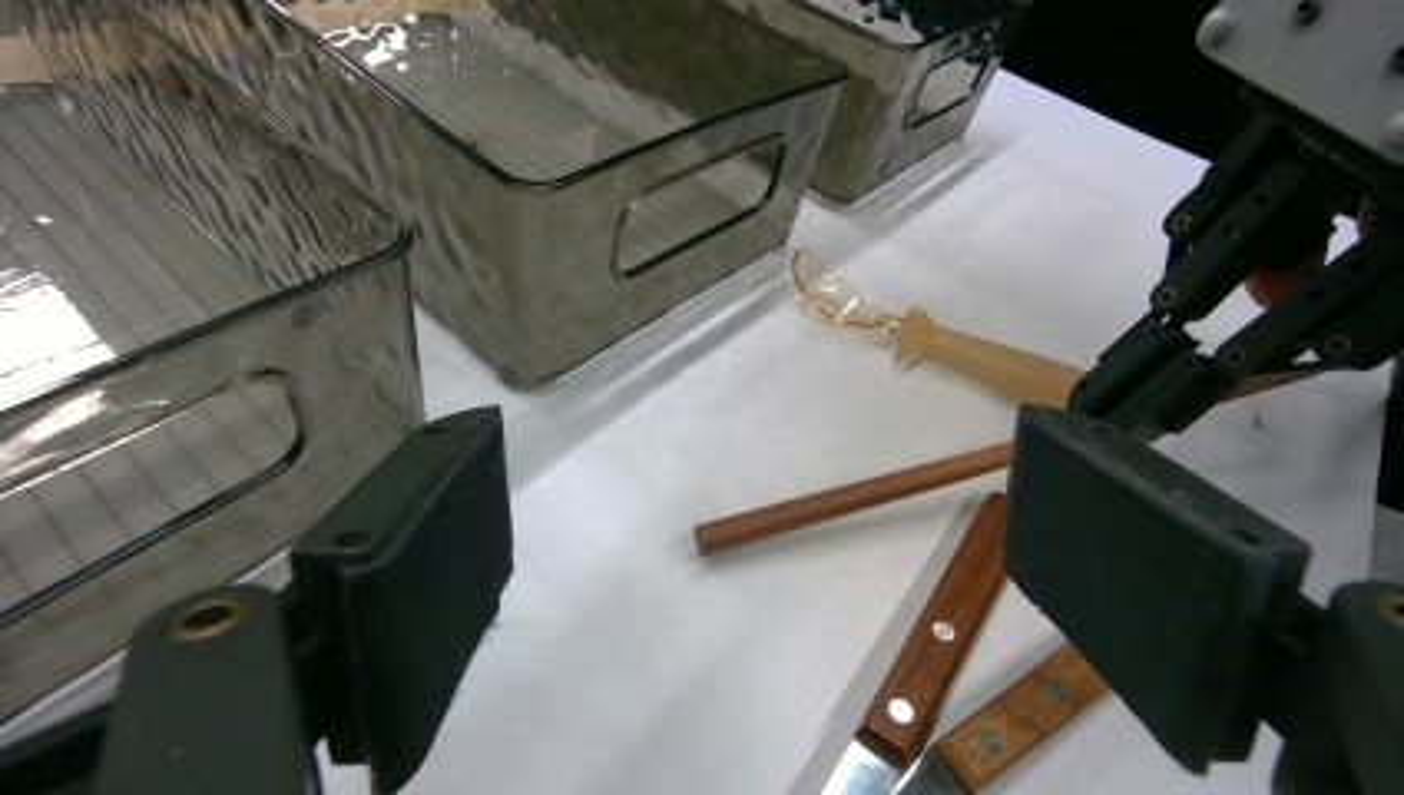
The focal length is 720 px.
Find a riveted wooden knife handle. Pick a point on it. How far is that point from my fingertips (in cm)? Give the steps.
Where the fingertips would meet: pixel (762, 446), depth ~ 11.4 cm
Riveted wooden knife handle: pixel (905, 710), depth ~ 16.9 cm
Ahead = object depth - fingertip depth = 16.9 - 11.4 = 5.5 cm
Right of the fingertips ~ 3.9 cm
Down from the fingertips ~ 6.6 cm
Total distance = sqrt(ahead**2 + right**2 + down**2) = sqrt(5.5**2 + 3.9**2 + 6.6**2) = 9.4 cm
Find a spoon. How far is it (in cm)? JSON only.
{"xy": [1021, 372], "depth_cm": 26.5}
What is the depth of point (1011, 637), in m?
0.20
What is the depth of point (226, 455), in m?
0.19
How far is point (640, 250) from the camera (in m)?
0.29
